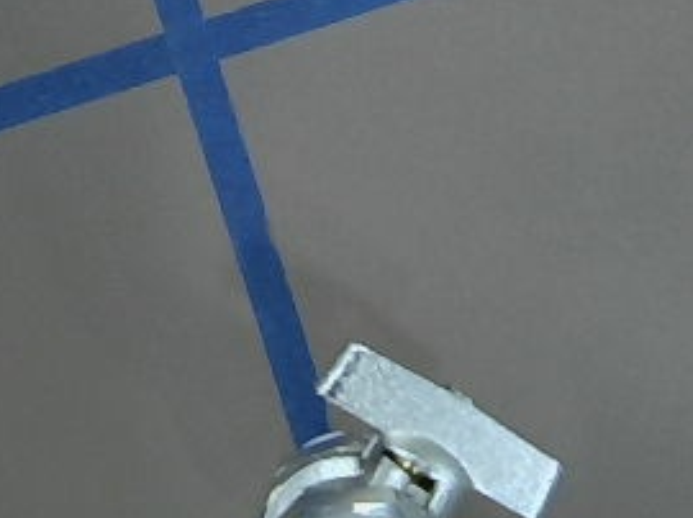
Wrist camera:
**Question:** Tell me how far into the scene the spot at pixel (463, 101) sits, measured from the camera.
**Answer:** 27.3 cm

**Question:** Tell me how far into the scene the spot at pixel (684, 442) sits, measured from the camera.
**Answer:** 28.4 cm

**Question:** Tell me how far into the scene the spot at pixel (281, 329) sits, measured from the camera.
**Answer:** 28.0 cm

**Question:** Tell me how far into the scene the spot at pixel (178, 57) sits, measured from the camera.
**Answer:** 27.1 cm

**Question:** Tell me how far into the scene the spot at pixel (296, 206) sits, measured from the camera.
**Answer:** 27.6 cm

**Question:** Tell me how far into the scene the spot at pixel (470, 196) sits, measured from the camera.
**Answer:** 27.6 cm

